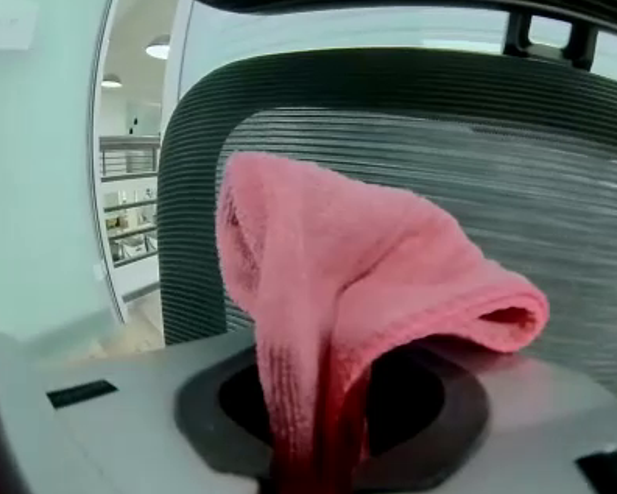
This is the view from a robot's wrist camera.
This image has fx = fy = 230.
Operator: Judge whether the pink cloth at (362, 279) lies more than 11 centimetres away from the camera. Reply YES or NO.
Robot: NO
